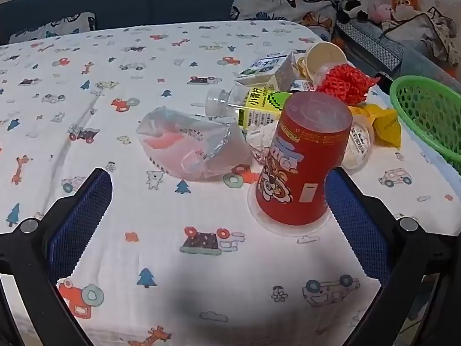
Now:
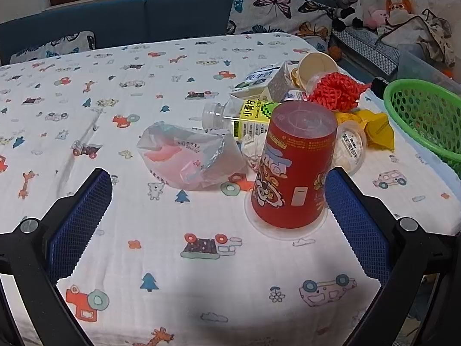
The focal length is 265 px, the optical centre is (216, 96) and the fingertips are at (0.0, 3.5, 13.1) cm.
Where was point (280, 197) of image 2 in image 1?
[288, 193]
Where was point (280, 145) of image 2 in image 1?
[293, 138]
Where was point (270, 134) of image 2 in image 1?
[281, 125]
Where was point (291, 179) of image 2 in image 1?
[301, 175]
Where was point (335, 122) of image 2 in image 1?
[349, 116]
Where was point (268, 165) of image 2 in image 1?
[278, 158]
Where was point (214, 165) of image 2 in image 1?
[218, 155]
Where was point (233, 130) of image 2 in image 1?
[237, 119]
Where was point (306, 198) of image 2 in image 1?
[315, 195]
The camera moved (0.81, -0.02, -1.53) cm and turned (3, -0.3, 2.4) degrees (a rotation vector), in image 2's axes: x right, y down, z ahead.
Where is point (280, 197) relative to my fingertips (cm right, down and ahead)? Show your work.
Match in image 1: (288, 193)
Lens distortion: too large to triangulate
Estimated depth ≈ 21.2 cm
Right of the camera ≈ 5.5 cm
Down from the camera ≈ 8.7 cm
From the fingertips = (right, down, depth) − fingertips = (5.5, 8.7, 21.2) − (0.0, 3.5, 13.1) = (5.5, 5.2, 8.1) cm
If I closed now, would that point be between the fingertips? no
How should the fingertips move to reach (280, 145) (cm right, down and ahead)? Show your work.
Match in image 1: (293, 138)
Lens distortion: small
With the camera's turn undone = (293, 138) rotated by (-3, 0.3, -2.4) degrees = (297, 149)
Shift in x = 297 − 280 = 17 px
Pixels from centre = 297 − 216 = 81 px
Depth = (focal length × move right − pixels from centre × move ahead) ÷ shift = (265 × 0.81 − 81 × (-1.53)) ÷ 17 = (214.65 − (-123.93)) ÷ 17 = 338.58 ÷ 17 = 19.9 cm
Right of the camera ≈ 5.0 cm
Down from the camera ≈ 3.8 cm
From the fingertips = (right, down, depth) − fingertips = (5.0, 3.8, 19.9) − (0.0, 3.5, 13.1) = (5.0, 0.3, 6.8) cm
If I closed now, would that point be between the fingertips? no
